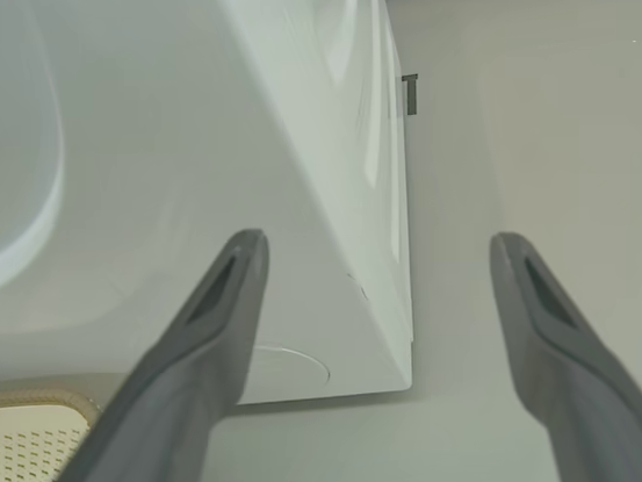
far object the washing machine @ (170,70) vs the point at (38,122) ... The point at (38,122).
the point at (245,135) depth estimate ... 229 mm.
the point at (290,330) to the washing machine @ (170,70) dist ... 198 mm.
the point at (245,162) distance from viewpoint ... 242 mm.
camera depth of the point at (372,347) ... 379 mm.
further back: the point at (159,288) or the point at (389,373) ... The point at (389,373).
